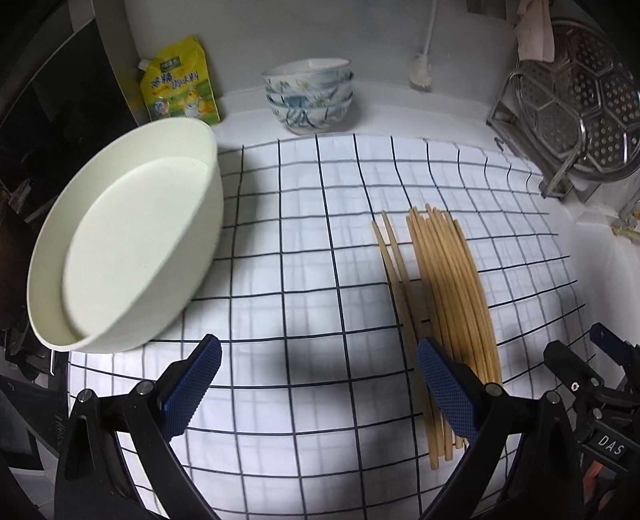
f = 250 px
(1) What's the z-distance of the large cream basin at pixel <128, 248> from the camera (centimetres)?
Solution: approx. 20.4 cm
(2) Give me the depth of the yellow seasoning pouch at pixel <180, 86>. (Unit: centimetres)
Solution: approx. 26.8 cm
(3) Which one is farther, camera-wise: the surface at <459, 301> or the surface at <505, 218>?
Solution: the surface at <505, 218>
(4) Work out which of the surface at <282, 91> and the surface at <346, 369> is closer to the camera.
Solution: the surface at <346, 369>
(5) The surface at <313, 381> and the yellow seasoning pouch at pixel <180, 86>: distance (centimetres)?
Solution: approx. 45.3 cm
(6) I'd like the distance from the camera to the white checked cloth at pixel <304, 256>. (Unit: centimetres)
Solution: approx. 22.3 cm
